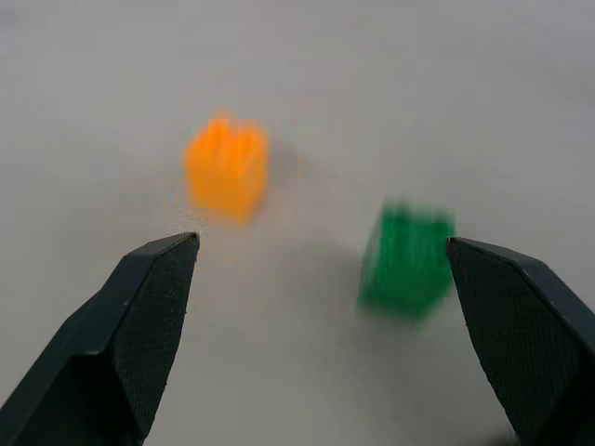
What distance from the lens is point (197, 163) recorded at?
0.182 meters

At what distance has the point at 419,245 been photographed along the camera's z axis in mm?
150

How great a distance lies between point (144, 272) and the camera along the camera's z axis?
0.228ft

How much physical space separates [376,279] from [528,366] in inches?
3.45

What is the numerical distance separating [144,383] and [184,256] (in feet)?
0.109

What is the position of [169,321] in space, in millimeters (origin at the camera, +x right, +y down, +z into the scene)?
(-28, 21, 79)

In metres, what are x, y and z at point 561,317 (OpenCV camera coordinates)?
(0.045, 0.016, 0.062)

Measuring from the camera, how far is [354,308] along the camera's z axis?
165 mm

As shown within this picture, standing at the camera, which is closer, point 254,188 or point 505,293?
point 505,293

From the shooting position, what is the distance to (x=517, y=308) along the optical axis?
0.233ft

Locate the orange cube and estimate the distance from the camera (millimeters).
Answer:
[225, 167], 178 millimeters

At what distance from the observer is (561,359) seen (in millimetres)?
61

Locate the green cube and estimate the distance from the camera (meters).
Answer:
(405, 258), 0.146 meters

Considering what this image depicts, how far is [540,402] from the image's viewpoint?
64 millimetres

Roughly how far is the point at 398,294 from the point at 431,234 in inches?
1.13

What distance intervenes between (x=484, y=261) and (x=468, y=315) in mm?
16

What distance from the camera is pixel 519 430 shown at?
6.9 centimetres

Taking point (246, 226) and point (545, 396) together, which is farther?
point (246, 226)
